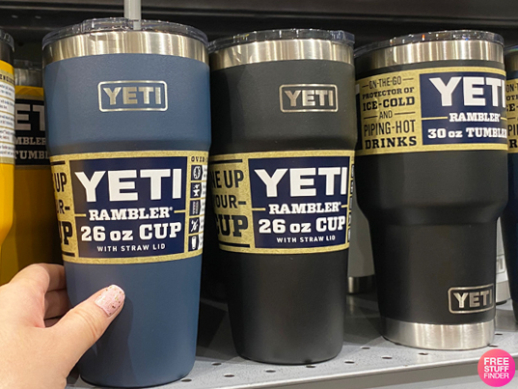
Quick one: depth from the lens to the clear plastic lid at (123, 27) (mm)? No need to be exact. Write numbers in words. four hundred forty-three millimetres
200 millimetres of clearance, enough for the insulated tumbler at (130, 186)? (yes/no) yes
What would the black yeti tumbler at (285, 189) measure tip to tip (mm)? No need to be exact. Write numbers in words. two hundred fifteen millimetres
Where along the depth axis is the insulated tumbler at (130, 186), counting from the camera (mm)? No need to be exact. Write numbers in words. four hundred thirty-eight millimetres
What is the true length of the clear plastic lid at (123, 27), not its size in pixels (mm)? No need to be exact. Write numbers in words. ninety-five millimetres
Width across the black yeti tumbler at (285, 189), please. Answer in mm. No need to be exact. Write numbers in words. ninety millimetres
